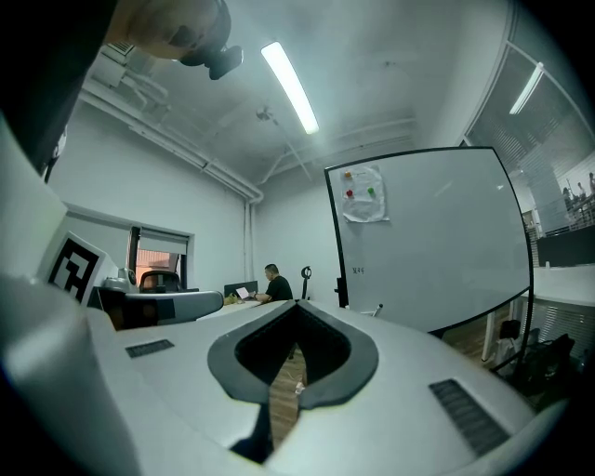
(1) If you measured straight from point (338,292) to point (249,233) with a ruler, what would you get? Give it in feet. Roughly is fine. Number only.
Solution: 9
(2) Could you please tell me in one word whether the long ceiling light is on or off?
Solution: On
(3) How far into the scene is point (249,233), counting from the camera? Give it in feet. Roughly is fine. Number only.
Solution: 10
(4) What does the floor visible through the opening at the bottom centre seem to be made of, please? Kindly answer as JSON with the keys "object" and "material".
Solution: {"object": "floor", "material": "wood or wood-look planks"}
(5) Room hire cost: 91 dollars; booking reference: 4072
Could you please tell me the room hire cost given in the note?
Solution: The room hire cost is 91 dollars.
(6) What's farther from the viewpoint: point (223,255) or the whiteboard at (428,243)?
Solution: point (223,255)
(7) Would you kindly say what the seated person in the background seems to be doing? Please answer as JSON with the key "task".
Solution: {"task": "working at a desk"}
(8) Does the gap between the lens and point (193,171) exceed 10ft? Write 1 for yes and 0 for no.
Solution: 0
